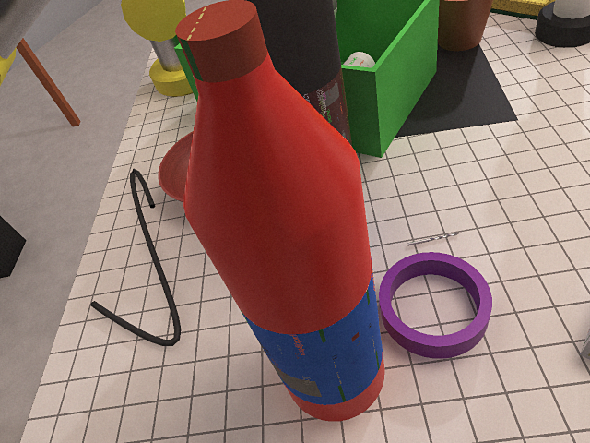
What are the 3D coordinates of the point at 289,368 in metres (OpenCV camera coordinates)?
(-0.003, 0.096, 0.284)

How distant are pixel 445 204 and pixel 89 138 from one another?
195.4 cm

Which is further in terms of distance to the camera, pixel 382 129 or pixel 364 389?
pixel 382 129

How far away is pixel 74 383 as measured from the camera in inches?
16.79

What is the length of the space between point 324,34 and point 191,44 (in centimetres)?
24.8

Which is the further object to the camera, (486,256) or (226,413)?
(486,256)

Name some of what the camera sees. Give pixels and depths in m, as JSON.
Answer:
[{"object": "bottle", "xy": [281, 216], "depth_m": 0.178}]

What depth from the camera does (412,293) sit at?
41.5cm

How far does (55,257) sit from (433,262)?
1507 mm

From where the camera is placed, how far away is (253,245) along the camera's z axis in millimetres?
183

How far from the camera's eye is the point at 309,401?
32.8 cm

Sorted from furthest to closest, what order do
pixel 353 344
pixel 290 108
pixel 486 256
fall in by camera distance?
pixel 486 256 > pixel 353 344 > pixel 290 108

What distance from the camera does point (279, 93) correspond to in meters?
0.17

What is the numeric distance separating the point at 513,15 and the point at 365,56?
10.99 inches

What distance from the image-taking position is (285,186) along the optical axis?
0.17m

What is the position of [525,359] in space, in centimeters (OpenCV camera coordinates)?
(18.8, 11.3, 35.6)

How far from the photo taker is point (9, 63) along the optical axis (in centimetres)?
70.3

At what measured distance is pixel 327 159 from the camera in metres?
0.18
